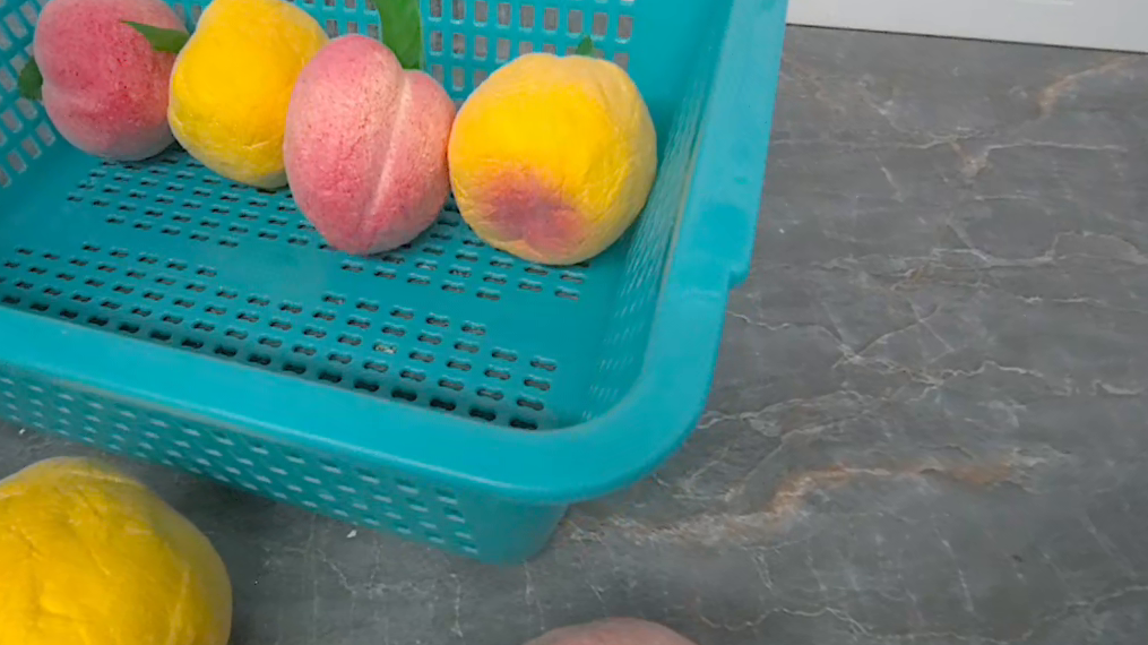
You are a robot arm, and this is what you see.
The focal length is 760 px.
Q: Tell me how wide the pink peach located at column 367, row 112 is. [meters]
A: 0.060 meters.
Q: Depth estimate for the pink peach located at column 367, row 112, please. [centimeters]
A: 27.4 centimeters.
